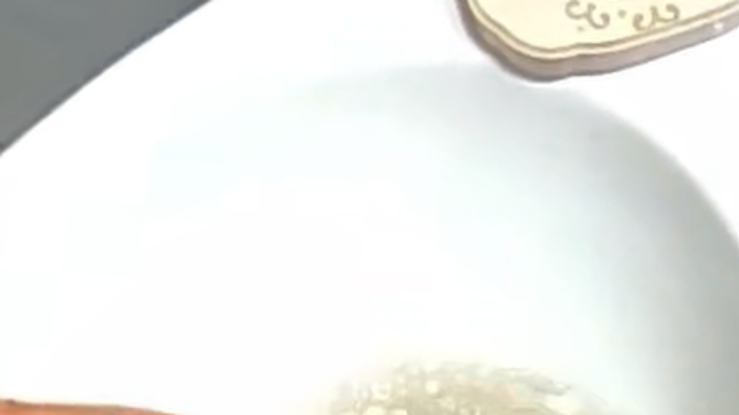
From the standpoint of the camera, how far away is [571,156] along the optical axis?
53.0cm

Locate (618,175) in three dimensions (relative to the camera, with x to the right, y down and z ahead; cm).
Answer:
(9.5, -1.2, 52.3)

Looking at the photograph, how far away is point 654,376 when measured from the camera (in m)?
0.55

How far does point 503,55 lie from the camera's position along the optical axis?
51.5cm

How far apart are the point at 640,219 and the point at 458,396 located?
108mm

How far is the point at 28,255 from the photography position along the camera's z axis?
58.7cm

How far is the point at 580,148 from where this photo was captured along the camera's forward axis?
1.725 ft

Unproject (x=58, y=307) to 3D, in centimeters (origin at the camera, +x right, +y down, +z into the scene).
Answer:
(-13.0, 4.2, 61.0)

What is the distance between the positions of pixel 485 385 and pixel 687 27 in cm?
17.1

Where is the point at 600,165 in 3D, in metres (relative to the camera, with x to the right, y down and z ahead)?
(0.089, -0.016, 0.525)

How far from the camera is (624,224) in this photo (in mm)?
532

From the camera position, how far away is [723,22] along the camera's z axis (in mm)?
505

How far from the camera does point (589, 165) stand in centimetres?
52.8

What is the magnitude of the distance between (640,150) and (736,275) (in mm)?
58

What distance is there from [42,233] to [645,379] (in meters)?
0.25

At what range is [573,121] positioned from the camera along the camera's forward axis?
52.2 cm
